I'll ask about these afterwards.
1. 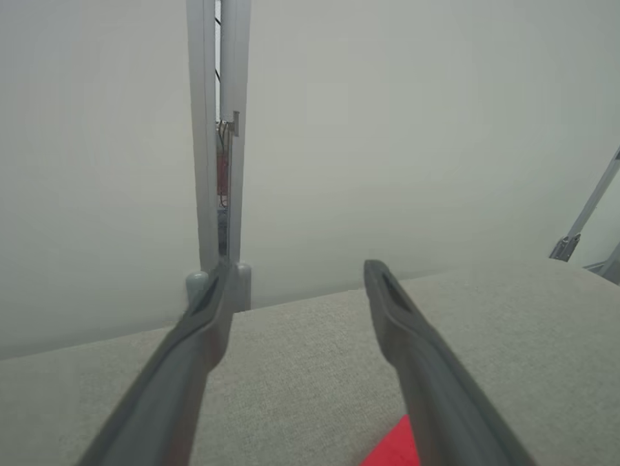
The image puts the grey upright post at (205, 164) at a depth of 46.3 centimetres.
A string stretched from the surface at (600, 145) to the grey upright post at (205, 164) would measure 93.9 centimetres.
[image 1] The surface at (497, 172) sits 70.1 centimetres from the camera.
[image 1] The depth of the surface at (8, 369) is 21.8 centimetres.
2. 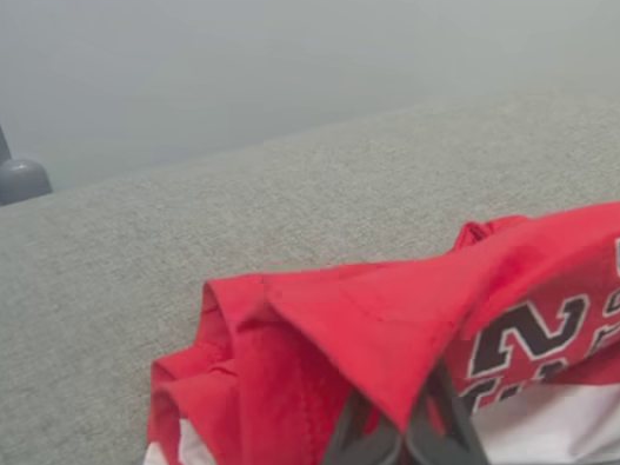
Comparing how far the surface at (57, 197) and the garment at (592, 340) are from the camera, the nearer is the garment at (592, 340).
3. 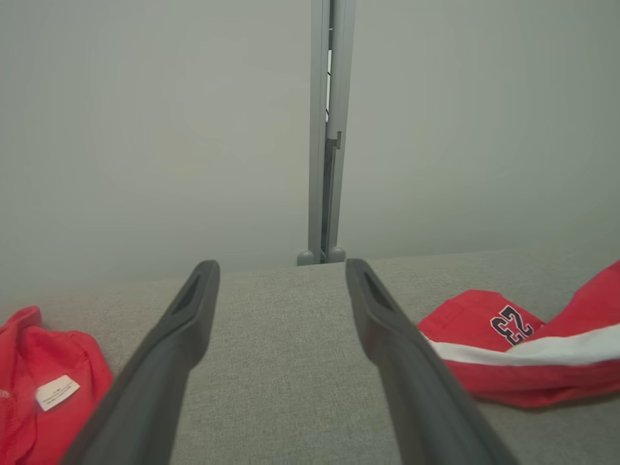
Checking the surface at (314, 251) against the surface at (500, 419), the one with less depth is the surface at (500, 419).
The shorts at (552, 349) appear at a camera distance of 21.8 centimetres.
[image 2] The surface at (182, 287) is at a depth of 22.8 centimetres.
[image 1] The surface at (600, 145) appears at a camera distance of 77.9 centimetres.
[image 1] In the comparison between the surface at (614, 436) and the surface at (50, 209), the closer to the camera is the surface at (614, 436).
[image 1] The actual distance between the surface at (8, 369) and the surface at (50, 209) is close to 25.5 centimetres.
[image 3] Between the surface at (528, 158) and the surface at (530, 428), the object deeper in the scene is the surface at (528, 158).
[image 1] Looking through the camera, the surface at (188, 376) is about 6.5 centimetres away.
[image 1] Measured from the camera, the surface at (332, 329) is 29.7 centimetres away.
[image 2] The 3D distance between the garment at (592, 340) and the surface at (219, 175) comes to 22.4 centimetres.
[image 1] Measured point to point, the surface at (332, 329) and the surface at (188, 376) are 24.4 centimetres apart.
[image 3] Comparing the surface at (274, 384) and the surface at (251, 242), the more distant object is the surface at (251, 242).
